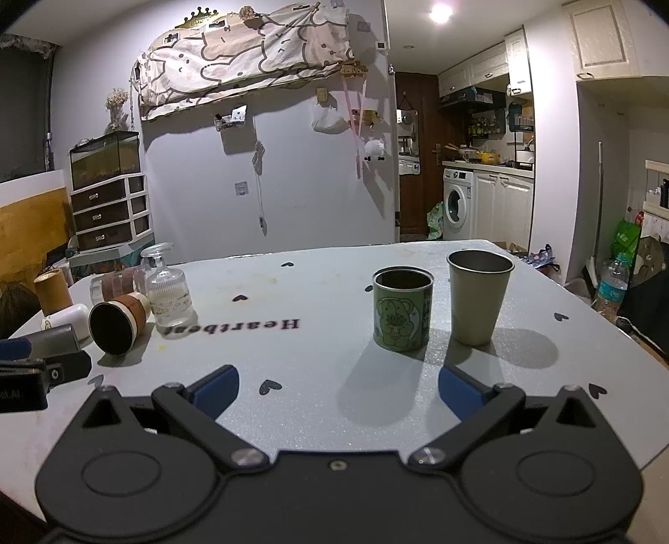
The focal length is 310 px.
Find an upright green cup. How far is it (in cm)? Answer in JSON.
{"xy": [402, 307], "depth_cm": 33.9}
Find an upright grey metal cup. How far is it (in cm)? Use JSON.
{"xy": [479, 297], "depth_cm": 32.2}
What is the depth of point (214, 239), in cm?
130.3
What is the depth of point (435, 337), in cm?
38.3
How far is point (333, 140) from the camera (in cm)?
117.6
